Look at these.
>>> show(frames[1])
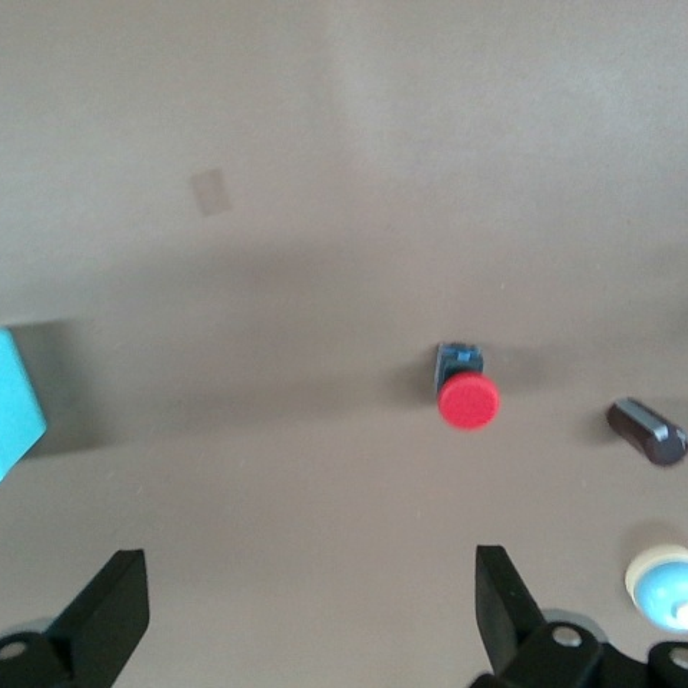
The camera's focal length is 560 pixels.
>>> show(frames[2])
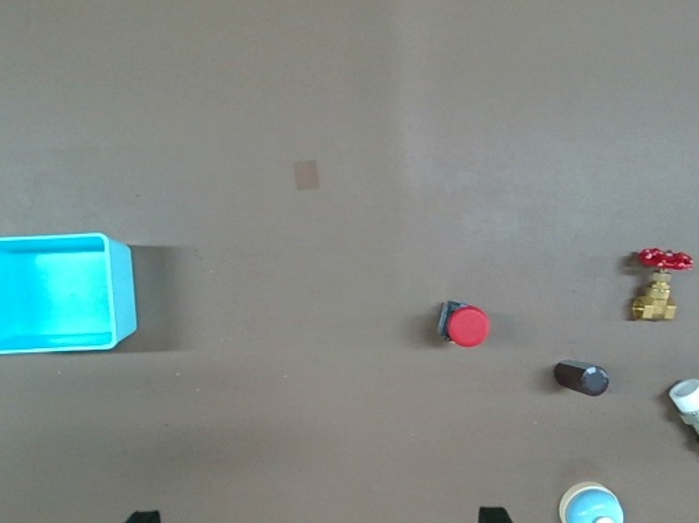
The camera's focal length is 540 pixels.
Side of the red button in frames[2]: right.
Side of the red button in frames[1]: right.
